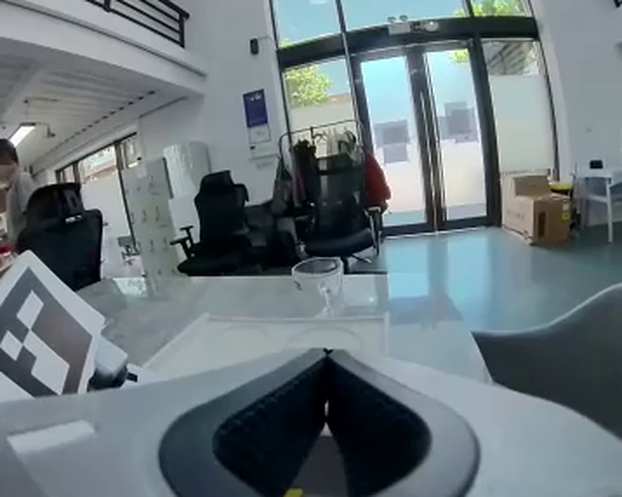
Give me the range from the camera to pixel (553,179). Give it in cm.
243.1 centimeters

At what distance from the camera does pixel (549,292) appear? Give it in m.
1.363 meters

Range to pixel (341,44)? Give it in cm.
258.1 centimeters

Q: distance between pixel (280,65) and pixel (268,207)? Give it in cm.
180.9 centimeters

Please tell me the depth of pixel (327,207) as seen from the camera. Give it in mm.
2169 millimeters

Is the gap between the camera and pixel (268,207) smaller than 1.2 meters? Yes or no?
no

